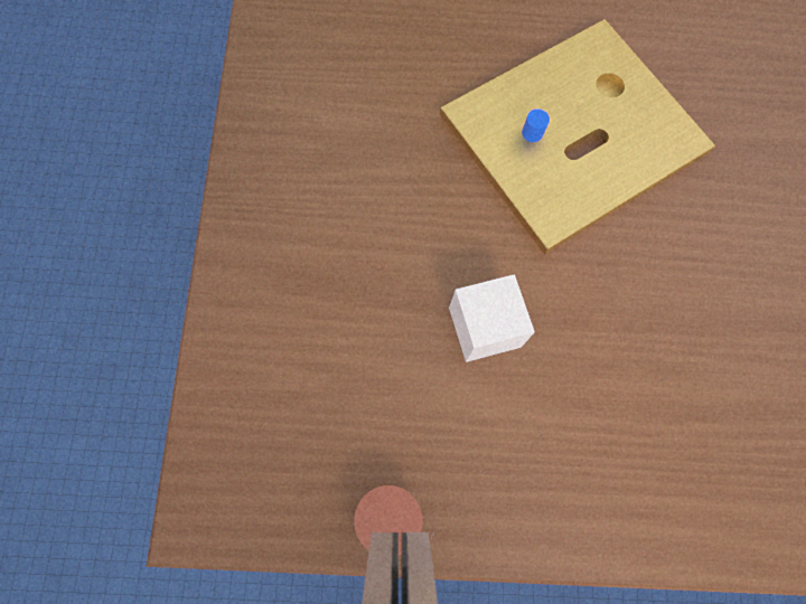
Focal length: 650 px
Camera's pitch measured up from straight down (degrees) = 18
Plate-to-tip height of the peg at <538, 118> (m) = 0.015
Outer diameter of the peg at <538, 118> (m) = 0.013
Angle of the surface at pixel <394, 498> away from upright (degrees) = 90
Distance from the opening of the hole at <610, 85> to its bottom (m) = 0.007
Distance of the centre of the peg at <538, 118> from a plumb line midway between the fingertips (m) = 0.248
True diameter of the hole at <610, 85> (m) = 0.018
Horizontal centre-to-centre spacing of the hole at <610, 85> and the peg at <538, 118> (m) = 0.062
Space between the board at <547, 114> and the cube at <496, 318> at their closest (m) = 0.035
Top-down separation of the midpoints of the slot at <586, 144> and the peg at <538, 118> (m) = 0.033
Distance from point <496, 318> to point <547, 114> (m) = 0.133
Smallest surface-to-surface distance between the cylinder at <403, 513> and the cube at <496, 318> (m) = 0.076
